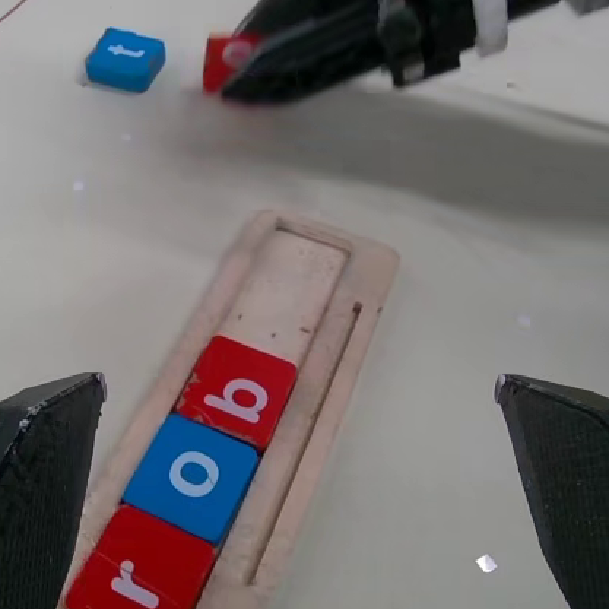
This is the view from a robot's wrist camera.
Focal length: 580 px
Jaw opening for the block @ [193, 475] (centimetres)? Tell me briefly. Maybe 3.1 cm.
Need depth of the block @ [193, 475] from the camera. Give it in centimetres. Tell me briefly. The camera is 16.7 cm from the block @ [193, 475].
